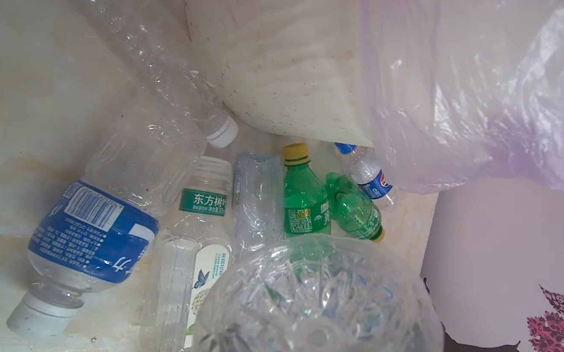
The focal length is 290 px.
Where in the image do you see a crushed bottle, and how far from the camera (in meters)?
(152, 48), 0.267 meters

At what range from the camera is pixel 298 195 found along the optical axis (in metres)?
0.337

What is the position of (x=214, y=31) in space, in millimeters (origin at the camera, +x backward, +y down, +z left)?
(-246, -110, 52)

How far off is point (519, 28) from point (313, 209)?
0.874 feet

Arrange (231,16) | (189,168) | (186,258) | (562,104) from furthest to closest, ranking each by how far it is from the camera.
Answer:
(189,168) > (186,258) > (231,16) > (562,104)

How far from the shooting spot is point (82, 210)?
0.199 metres

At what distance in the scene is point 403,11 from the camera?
10.4cm

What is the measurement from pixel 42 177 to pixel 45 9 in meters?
0.109

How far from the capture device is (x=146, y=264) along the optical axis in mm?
282

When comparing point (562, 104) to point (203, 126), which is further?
point (203, 126)

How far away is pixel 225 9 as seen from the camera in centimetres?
22.5

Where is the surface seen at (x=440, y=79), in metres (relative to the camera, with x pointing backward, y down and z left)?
(-0.102, -0.034, -0.060)

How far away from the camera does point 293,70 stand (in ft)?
0.640

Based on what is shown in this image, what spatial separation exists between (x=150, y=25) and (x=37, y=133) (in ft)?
0.378

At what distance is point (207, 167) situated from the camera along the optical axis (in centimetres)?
27.4

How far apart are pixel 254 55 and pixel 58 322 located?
0.696 ft

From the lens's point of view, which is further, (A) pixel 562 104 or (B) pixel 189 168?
(B) pixel 189 168

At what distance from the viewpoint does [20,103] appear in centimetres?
22.1
